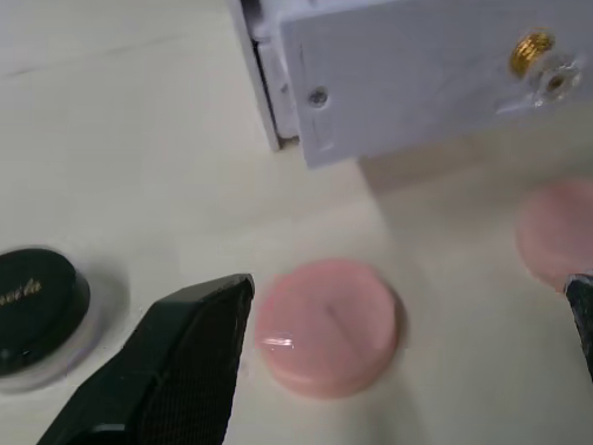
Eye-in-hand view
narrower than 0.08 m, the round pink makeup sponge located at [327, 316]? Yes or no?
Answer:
Yes
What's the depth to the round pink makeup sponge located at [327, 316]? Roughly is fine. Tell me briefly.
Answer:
0.18 m from the camera.
